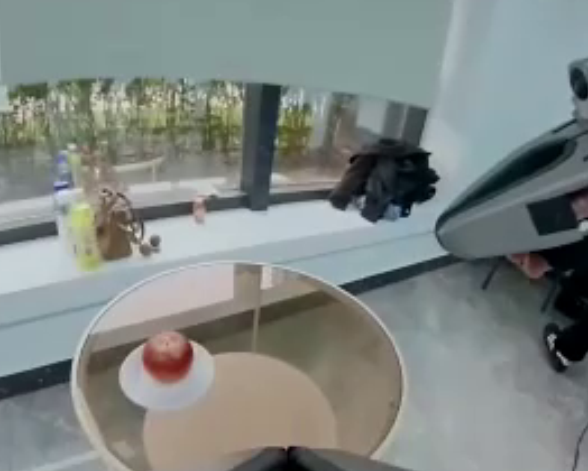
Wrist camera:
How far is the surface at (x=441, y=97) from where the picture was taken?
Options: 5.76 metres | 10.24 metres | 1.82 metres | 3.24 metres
1.82 metres
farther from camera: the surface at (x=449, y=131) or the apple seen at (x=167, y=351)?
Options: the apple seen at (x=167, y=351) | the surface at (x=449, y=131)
the surface at (x=449, y=131)
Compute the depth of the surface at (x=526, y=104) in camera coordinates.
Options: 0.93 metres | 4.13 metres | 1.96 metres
1.96 metres
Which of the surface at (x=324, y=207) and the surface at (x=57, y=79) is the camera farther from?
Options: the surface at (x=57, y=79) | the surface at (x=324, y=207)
the surface at (x=324, y=207)
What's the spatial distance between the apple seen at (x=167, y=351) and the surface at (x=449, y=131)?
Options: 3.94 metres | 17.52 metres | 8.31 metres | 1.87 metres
1.87 metres
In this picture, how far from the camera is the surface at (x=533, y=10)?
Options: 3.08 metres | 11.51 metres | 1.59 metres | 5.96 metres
1.59 metres
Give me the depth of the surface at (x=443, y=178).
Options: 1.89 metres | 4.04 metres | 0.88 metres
1.89 metres
